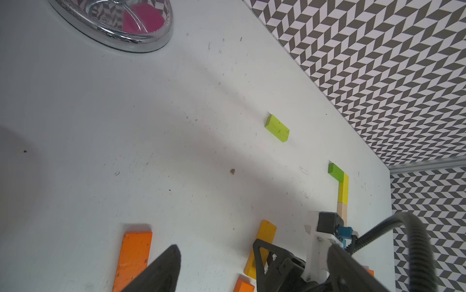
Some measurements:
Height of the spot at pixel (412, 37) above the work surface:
22.6 cm
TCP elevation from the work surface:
17.6 cm
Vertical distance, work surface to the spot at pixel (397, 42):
20.1 cm
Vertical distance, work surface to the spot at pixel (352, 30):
14.2 cm
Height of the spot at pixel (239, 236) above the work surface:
0.0 cm
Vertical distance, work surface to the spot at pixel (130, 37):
1.6 cm
